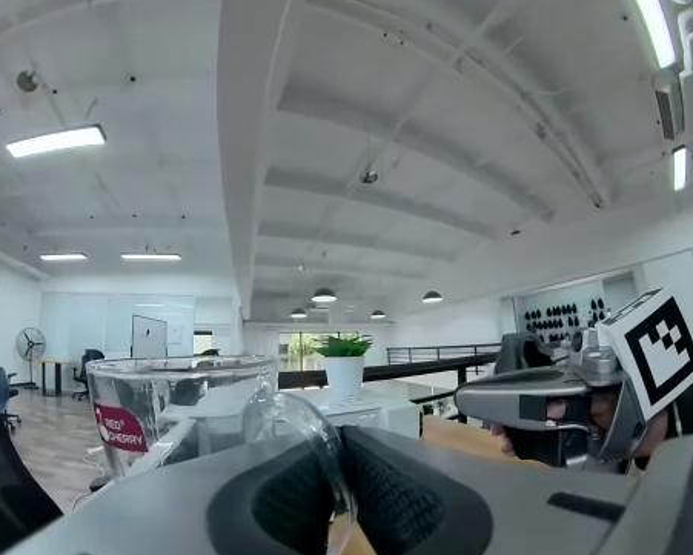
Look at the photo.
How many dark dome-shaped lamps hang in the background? Four lamps
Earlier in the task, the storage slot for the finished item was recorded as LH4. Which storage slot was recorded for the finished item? The storage slot recorded was LH4.
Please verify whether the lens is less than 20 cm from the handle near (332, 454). yep
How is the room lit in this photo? Brightly, with ceiling lights on
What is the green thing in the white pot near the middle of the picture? Plant
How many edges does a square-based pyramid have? Eight edges
